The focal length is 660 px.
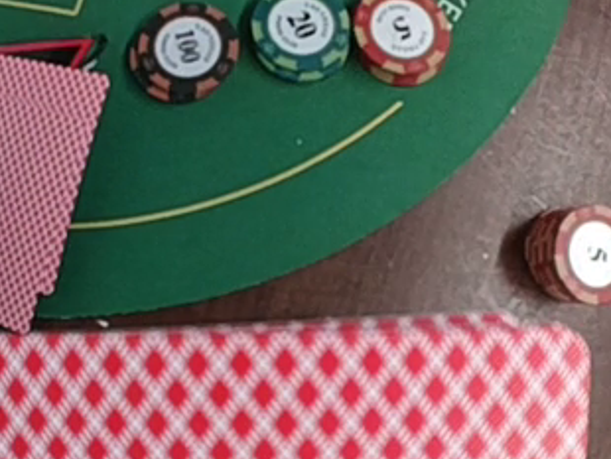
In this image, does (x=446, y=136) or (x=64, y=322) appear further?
(x=446, y=136)

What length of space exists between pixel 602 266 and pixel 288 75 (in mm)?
147

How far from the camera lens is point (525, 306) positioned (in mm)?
271

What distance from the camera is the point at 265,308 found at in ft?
0.854

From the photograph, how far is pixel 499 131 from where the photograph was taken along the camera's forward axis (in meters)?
0.278

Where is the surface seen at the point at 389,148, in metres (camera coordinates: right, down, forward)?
(0.034, -0.033, 0.270)

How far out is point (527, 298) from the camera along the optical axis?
272 millimetres

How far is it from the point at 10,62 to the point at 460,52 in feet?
0.617

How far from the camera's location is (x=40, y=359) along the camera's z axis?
0.186 ft

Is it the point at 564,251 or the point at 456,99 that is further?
the point at 456,99

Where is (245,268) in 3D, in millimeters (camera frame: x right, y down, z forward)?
(-24, 15, 259)

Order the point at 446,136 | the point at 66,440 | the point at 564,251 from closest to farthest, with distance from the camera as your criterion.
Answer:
the point at 66,440, the point at 564,251, the point at 446,136

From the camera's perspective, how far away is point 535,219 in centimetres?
27.5

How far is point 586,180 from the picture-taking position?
0.280 m

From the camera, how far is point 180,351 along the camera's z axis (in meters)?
0.057

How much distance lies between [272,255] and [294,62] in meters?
0.077

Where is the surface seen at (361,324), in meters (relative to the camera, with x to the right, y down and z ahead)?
(0.005, 0.008, 0.058)

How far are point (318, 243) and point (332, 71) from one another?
0.070m

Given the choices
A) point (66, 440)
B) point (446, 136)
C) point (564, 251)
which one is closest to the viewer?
point (66, 440)

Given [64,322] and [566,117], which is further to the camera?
[566,117]

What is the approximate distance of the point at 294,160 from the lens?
26.5 cm

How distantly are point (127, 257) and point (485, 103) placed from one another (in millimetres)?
163
